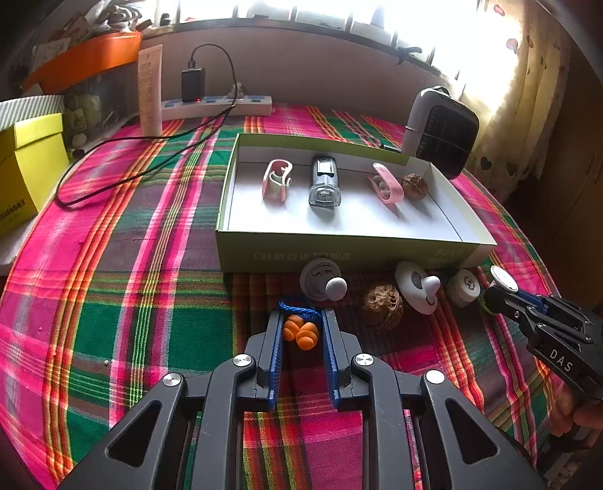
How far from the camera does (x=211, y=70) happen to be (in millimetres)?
381

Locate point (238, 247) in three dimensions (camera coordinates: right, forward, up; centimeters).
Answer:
(-3.5, 12.5, 0.5)

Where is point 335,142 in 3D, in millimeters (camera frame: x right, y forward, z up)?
(37, 226, 121)

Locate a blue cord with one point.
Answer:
(301, 310)

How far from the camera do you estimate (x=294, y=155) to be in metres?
0.23

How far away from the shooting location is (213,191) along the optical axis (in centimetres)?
19.3

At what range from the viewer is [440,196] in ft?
0.80

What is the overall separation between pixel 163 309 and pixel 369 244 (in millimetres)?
130

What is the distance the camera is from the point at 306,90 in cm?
46.8

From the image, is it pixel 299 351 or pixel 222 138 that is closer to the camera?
pixel 299 351

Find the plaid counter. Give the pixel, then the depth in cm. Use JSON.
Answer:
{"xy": [151, 264], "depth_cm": 13.6}

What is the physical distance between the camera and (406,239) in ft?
0.45

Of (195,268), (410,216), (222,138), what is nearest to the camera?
(195,268)

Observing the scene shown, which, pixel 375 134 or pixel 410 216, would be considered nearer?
pixel 410 216

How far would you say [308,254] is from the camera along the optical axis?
0.14 meters

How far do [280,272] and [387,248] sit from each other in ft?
0.23

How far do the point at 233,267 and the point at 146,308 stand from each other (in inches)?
2.47

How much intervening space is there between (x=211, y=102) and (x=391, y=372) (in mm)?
443

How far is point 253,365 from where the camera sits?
2.96 inches
